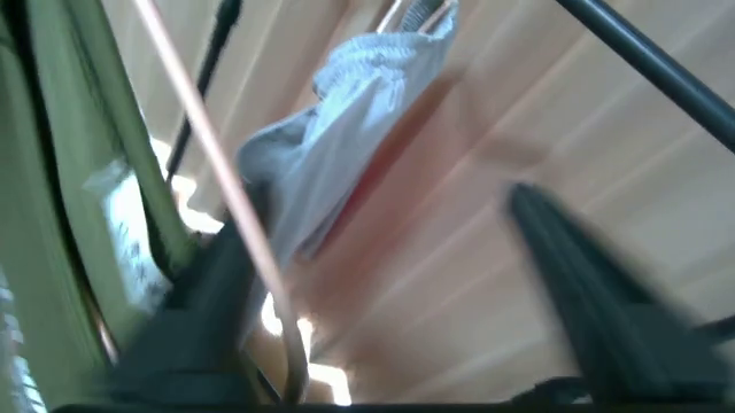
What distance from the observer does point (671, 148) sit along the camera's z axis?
47.6 cm

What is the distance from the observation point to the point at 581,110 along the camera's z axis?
1.684ft

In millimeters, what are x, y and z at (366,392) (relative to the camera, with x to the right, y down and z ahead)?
(11, 539, 1085)

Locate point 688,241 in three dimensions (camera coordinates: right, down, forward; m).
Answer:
(0.448, 0.046, 0.508)

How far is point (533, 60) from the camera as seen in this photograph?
51.7 cm

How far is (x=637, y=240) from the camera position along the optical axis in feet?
1.775

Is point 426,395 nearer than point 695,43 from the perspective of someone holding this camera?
No

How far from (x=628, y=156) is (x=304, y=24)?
54.5 centimetres

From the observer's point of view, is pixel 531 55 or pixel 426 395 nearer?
pixel 531 55

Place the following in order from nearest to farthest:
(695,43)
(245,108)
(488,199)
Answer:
(695,43) < (488,199) < (245,108)

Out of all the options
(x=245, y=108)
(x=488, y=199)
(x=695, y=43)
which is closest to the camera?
(x=695, y=43)

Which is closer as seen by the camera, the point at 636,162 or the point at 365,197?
the point at 636,162

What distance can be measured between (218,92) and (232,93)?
0.173ft

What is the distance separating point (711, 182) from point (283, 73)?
2.268ft

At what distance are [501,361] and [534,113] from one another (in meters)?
0.515

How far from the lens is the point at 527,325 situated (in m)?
0.702

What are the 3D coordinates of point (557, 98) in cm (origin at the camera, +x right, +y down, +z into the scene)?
(27.4, -15.5, 52.2)

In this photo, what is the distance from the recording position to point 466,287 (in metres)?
0.743

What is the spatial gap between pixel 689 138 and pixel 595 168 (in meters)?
0.108

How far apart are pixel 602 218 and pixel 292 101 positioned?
58.6 centimetres

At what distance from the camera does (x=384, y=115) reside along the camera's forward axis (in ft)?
1.226

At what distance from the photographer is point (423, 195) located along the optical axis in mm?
709

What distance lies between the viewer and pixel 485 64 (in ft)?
1.819
